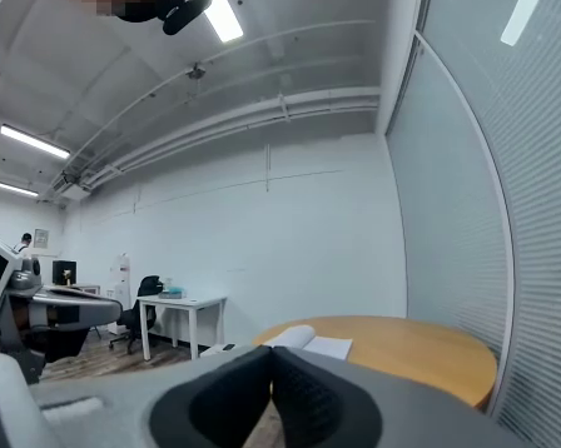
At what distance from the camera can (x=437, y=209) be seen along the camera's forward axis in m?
1.021

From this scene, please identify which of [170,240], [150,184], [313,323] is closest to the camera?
[313,323]

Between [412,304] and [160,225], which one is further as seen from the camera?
[160,225]

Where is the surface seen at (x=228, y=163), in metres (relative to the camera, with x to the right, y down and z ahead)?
(-0.738, -0.888, 2.654)

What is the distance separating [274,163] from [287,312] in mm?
1840

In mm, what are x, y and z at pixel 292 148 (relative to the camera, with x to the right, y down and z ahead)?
(158, -998, 2448)

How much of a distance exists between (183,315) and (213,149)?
251.9 cm

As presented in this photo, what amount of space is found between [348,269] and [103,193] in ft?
18.027

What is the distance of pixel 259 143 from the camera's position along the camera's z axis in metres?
2.607

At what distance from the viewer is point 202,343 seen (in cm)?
201.1

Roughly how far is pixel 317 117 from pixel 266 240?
1856mm

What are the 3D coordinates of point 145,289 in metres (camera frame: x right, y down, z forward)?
(-1.696, 0.779, 1.948)

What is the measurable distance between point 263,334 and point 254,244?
4.726 ft

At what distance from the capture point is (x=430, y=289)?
41.34 inches

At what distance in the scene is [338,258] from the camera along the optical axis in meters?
1.922

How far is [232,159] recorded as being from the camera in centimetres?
265.4

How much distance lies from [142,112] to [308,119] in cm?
269.8

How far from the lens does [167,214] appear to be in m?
2.723

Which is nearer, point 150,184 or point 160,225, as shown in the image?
point 160,225

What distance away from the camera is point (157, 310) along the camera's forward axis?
2345 millimetres

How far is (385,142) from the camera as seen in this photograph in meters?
1.881

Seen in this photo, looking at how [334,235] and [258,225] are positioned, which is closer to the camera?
[334,235]

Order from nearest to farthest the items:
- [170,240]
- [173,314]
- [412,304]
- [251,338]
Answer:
[412,304] < [251,338] < [173,314] < [170,240]
